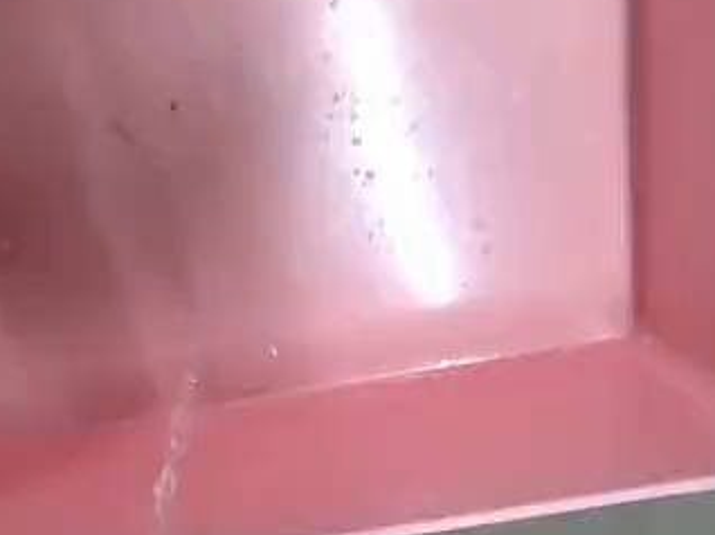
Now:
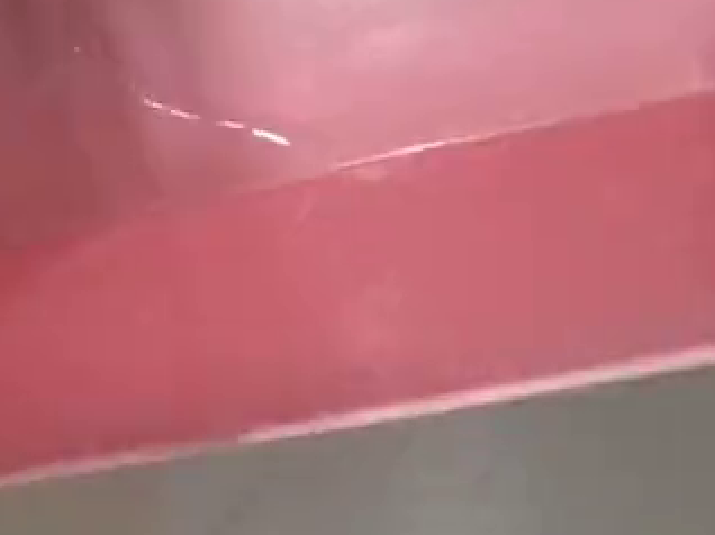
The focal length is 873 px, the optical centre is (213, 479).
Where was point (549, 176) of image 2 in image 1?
[491, 393]
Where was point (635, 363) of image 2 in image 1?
[538, 506]
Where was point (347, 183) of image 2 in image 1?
[338, 398]
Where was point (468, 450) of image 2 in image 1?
out of view
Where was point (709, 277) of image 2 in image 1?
[601, 453]
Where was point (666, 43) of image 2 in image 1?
[576, 305]
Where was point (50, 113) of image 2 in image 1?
[115, 338]
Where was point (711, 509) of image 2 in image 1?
out of view
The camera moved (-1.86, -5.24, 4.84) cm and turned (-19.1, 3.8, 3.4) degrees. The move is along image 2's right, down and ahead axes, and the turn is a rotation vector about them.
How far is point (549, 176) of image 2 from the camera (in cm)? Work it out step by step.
In image 1: (491, 393)
Lens distortion: small
Corrected for the turn = (491, 393) rotated by (19.1, -3.8, -3.4) degrees = (437, 65)
Parallax in x = 437 - 549 = -112 px
Pixels from centre = 437 - 213 = 224 px
Depth = (focal length · move right - pixels from centre · move ahead) / parallax = (873 · (-1.86) - 224 · 4.84) / (-112) = (-1623.78 - 1084.16) / (-112) = -2707.94 / (-112) = 24.2 cm
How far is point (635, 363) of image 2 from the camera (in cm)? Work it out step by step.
In image 1: (538, 506)
Lens distortion: small
Corrected for the turn = (538, 506) rotated by (19.1, -3.8, -3.4) degrees = (480, 191)
Parallax in y = 191 - 363 = -172 px
Pixels from centre = 191 - 479 = -288 px
Depth = (focal length · move down - pixels from centre · move ahead) / parallax = (873 · (-5.24) - (-288) · 4.84) / (-172) = (-4574.52 - (-1393.92)) / (-172) = -3180.6 / (-172) = 18.5 cm
